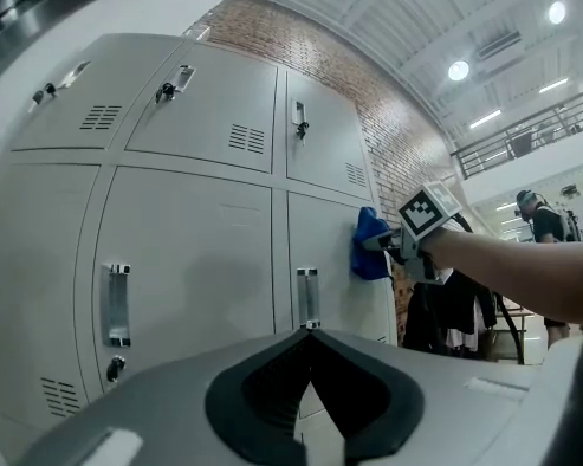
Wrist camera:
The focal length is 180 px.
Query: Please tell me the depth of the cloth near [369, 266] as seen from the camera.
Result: Maybe 34.9 cm.
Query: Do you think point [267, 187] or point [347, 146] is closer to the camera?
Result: That would be point [267, 187].
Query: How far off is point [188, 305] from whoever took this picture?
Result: The camera is 21.9 cm from point [188, 305].
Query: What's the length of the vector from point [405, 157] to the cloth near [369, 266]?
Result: About 211.2 cm, straight-line.
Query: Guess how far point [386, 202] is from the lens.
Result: About 132.8 cm from the camera.
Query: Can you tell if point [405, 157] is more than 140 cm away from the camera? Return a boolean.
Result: true
